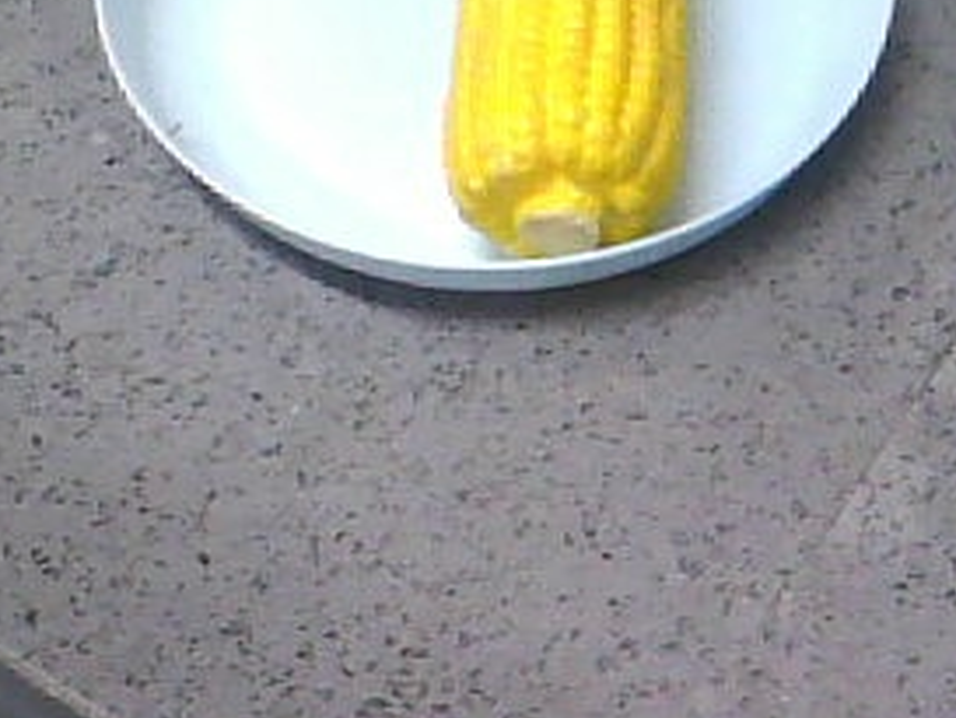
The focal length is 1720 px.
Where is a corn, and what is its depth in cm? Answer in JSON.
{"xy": [562, 131], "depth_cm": 34.6}
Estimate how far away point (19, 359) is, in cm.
37.1
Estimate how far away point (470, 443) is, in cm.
36.2
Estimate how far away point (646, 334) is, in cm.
37.6
